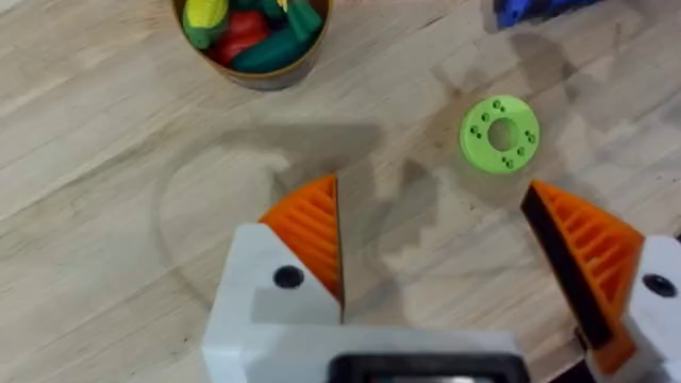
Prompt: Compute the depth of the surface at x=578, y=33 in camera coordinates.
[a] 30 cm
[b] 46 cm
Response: b

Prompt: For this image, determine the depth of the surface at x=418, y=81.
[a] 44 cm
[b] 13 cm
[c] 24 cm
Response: a

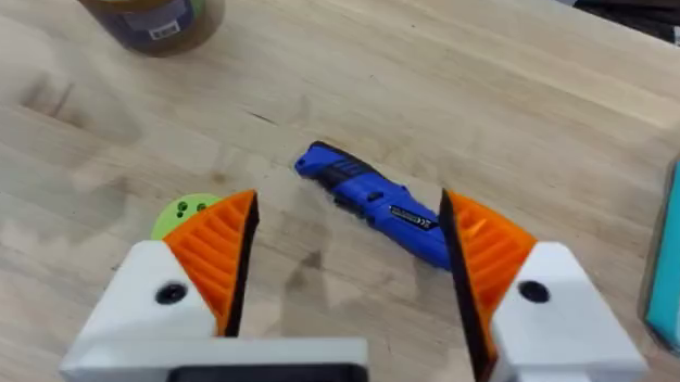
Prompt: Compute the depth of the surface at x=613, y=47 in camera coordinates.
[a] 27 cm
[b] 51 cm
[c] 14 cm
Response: b

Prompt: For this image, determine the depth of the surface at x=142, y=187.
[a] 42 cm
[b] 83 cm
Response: a

